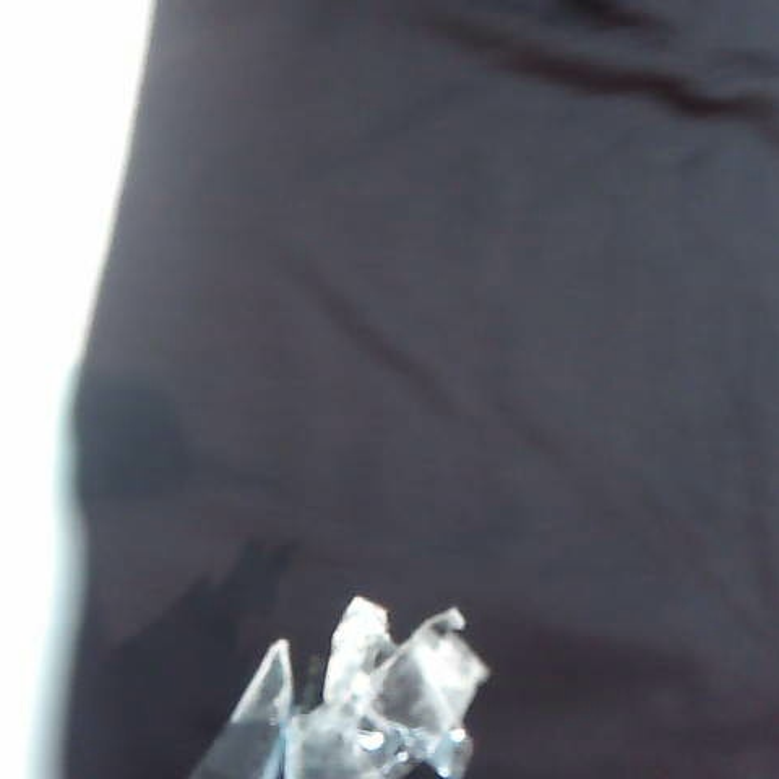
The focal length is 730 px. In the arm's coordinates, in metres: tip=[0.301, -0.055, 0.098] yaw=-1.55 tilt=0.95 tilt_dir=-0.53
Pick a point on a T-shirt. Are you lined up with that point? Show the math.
T-shirt: pixel (486, 359)
Where the gripper would land if lowered vertically: (108, 646)
Offset right in the picture ≈ 0.107 m
Offset up in the picture ≈ 0.083 m
Picture right, in the arm's axes = (cos(yaw), sin(yaw)) = (cos(-1.55), sin(-1.55)) = (0.021, -1.000)
Picture up, in the arm's axes = (-sin(yaw), cos(yaw)) = (1.000, 0.021)
Move = offset right · picture right + offset up · picture up = 0.107 · (0.021, -1.000) + 0.083 · (1.000, 0.021) = (0.085, -0.105) m
Target = tip + move = (0.301, -0.055) + (0.085, -0.105) = (0.386, -0.160) m
Distance to move = √(0.085² + (-0.105)²) = 0.135 m
Lined up (within 0.02 m)? 0.135 ≥ 0.02, so no
